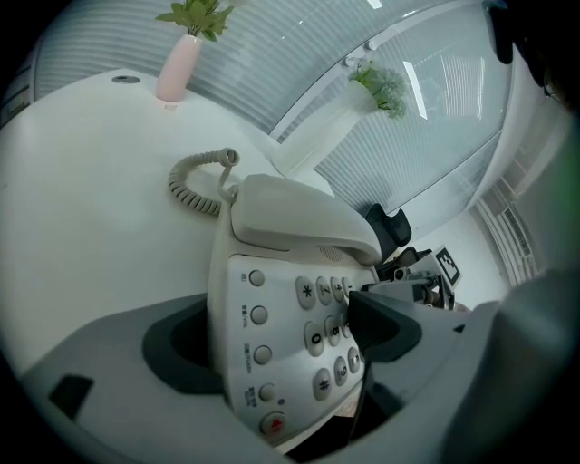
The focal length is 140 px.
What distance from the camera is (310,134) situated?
225 mm

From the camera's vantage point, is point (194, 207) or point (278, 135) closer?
point (194, 207)

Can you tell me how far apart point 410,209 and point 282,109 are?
1.375 meters

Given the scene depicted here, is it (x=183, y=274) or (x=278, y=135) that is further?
(x=278, y=135)

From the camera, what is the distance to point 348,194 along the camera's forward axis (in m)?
0.745

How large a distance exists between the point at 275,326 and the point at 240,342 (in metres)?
0.024

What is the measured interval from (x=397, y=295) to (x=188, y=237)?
0.209 metres

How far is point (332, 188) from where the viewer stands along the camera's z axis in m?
0.685

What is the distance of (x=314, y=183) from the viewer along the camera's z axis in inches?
15.88

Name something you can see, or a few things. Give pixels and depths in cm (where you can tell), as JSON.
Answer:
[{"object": "pink vase", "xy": [177, 68]}, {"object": "keypad", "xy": [317, 313], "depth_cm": 9.9}]

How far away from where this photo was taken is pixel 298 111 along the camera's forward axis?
0.335m

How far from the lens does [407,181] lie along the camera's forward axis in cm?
71.4

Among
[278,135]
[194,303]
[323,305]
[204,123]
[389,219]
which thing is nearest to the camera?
[194,303]

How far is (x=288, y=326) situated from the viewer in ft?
0.276

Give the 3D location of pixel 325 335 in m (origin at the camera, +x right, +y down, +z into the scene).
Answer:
(0.029, 0.087, 0.095)

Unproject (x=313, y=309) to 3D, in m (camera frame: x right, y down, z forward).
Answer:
(0.018, 0.062, 0.099)

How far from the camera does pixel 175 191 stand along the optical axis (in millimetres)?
107

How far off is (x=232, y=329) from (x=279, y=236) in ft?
0.219
